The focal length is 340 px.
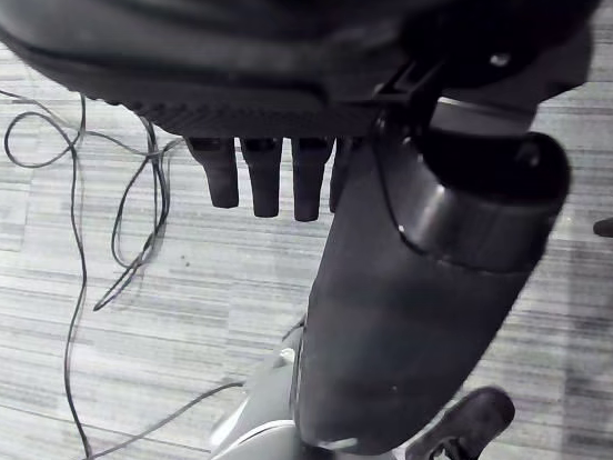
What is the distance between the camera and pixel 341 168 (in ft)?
0.33

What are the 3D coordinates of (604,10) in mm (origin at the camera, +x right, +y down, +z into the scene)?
(524, -386, 575)

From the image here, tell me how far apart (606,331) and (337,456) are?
54.5cm

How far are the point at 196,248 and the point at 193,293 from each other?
88 millimetres

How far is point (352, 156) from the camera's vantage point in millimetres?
77

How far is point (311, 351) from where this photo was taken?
0.11 metres

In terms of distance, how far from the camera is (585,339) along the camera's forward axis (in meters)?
0.50

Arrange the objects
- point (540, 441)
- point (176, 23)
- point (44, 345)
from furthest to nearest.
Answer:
point (44, 345) > point (540, 441) > point (176, 23)

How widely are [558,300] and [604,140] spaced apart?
275 mm

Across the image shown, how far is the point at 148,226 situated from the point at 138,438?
16.13 inches

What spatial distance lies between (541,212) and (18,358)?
0.96 m

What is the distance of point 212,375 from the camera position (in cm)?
62.9

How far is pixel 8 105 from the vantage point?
2.589 ft

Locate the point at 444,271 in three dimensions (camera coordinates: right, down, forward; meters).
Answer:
(0.027, 0.008, 0.064)

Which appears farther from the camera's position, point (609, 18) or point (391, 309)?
point (609, 18)

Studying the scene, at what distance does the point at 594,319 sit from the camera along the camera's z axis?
0.50 m

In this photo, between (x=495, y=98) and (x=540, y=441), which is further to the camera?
(x=540, y=441)

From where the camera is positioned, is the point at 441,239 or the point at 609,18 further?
the point at 609,18

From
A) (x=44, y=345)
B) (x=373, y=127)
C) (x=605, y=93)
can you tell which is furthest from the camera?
(x=44, y=345)

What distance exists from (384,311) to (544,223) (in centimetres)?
3.7

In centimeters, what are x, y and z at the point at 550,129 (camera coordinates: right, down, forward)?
(41.1, -16.9, 55.8)

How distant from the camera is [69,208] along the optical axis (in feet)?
2.39

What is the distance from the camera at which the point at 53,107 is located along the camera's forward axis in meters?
0.76
